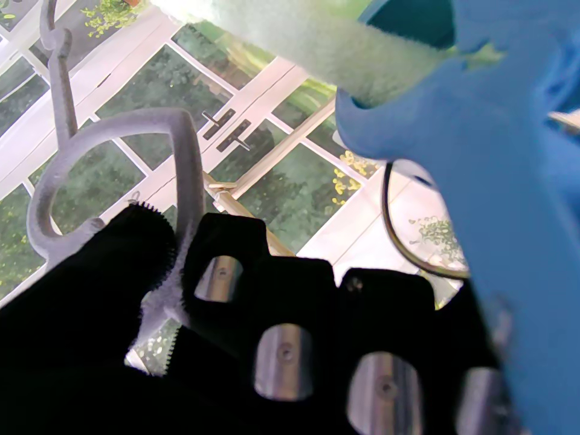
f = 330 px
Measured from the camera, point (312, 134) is 54.1 cm away.
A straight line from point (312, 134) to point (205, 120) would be 19.5 cm long.
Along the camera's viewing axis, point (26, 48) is 74.4 cm out.
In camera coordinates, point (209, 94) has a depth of 60.1 cm.
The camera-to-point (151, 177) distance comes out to 55.4 cm.
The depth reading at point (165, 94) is 61.4 cm.
